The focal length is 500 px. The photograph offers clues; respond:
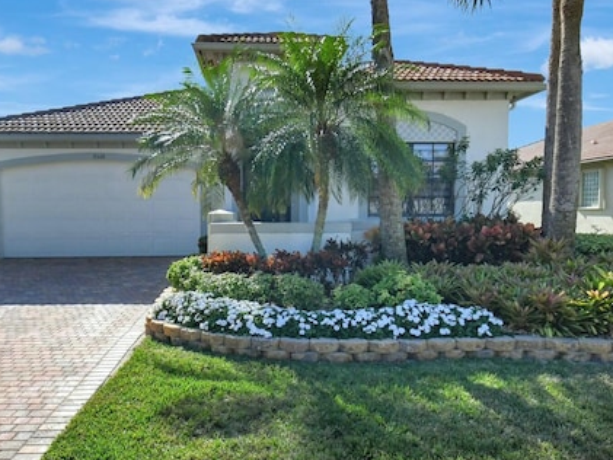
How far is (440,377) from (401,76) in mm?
9139

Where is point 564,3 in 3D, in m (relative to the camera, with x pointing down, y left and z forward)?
(-3.78, -4.28, 8.61)

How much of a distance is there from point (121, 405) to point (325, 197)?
4.93 m

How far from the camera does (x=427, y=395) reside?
15.5ft

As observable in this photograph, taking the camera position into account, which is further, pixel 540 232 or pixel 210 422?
pixel 540 232

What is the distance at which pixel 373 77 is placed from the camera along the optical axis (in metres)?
7.72

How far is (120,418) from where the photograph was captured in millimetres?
4171

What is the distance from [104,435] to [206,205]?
6379mm

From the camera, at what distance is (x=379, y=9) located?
26.9ft

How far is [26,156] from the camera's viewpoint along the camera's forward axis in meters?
14.0

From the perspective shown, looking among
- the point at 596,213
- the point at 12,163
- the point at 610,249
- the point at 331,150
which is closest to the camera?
the point at 331,150

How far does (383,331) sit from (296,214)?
7.36 metres

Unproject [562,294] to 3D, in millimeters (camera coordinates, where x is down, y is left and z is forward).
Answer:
(801, -3158, 6417)

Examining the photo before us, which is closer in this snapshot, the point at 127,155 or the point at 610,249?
the point at 610,249

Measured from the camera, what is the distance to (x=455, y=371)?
5.38 meters

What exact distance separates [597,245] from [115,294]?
30.7ft

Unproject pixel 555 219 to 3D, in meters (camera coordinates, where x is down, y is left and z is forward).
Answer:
(-0.19, -4.29, 8.96)

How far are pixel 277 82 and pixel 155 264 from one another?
7399 millimetres

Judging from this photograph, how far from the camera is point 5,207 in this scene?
14.2 meters

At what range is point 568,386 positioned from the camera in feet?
16.5

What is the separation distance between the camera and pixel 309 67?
24.8 ft

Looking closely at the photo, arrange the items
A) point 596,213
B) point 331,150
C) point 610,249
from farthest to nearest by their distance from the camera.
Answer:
point 596,213
point 610,249
point 331,150

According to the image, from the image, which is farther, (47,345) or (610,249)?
(610,249)
